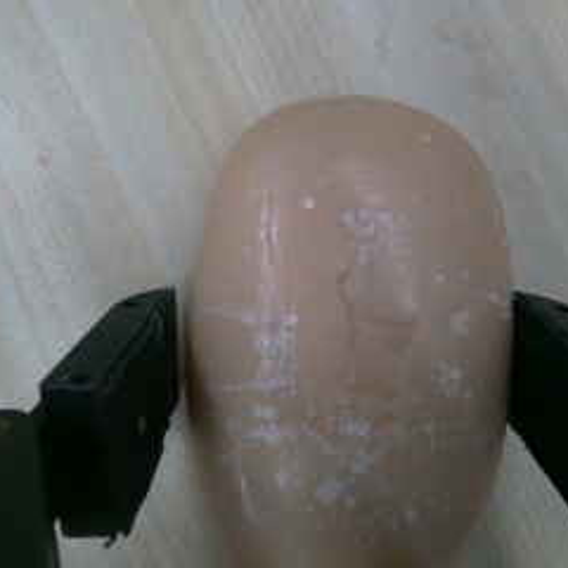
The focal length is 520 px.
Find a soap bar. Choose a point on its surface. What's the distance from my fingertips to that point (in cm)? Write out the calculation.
Where the fingertips would meet: at (328, 313), depth ≈ 11.2 cm
Soap bar: at (349, 318), depth ≈ 7.1 cm
Ahead = object depth − fingertip depth = 7.1 − 11.2 = -4.1 cm
Right of the fingertips ≈ 0.0 cm
Down from the fingertips ≈ -0.2 cm
Straight-line distance = √(ahead² + right² + down²) = √((-4.1)² + 0.0² + (-0.2)²) = 4.1 cm
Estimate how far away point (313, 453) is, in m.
0.071
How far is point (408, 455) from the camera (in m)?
0.071
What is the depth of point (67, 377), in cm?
6.3
